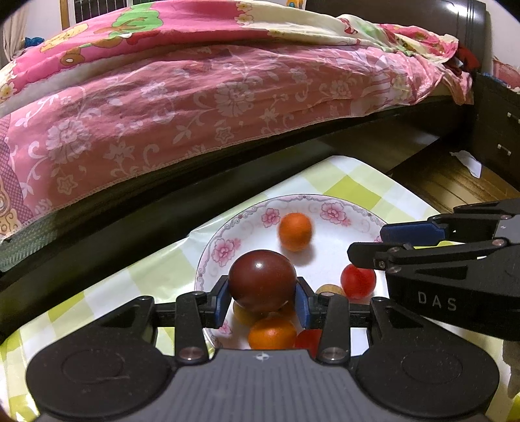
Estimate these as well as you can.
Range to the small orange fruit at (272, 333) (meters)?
roughly 0.144 m
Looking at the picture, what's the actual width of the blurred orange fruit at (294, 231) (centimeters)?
roughly 3.1 cm
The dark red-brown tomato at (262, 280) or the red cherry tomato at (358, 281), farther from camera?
the red cherry tomato
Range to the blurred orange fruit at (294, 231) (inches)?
roughly 7.8 in
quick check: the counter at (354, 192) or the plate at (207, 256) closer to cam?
the plate
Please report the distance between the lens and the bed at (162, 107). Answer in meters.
roughly 0.180 m
